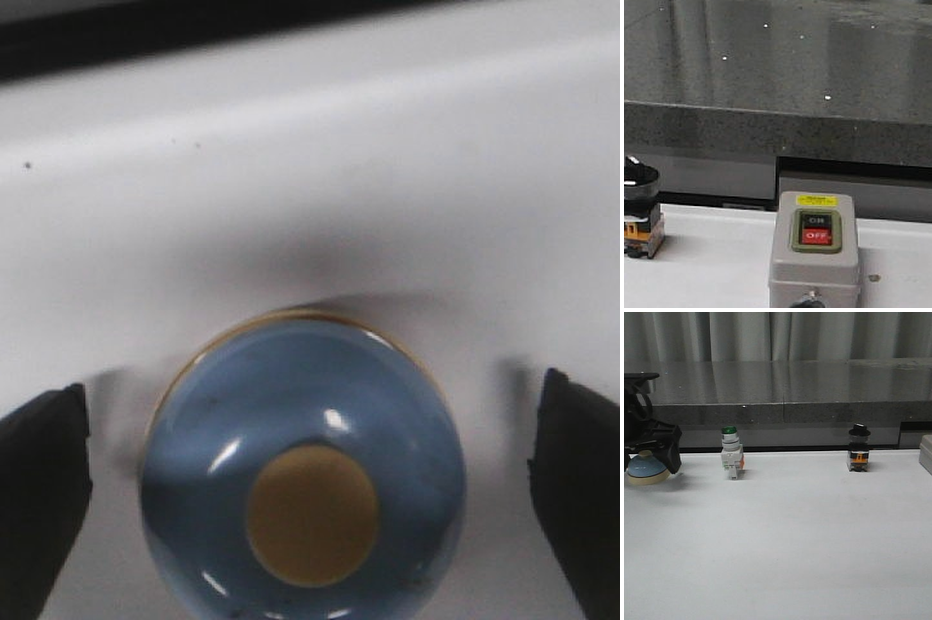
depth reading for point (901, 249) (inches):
19
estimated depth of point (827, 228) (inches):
16
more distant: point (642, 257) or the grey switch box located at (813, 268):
point (642, 257)
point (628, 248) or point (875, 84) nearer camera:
point (628, 248)
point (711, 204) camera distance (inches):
22
